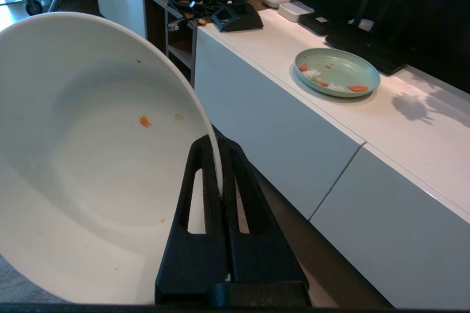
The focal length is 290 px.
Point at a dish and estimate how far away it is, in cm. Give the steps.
Location: (338, 73)
Opposite edges: (294, 62), (379, 83)
Span in pixels = √((379 − 294)² + (83 − 62)²) = 88 px
True span ≈ 19.7 cm
Distance from the camera = focal length × true span / span in pixels = 290 × 19.7 / 88 = 64.9 cm
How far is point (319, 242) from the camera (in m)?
0.86
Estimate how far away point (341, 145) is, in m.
0.59
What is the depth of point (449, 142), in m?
0.55
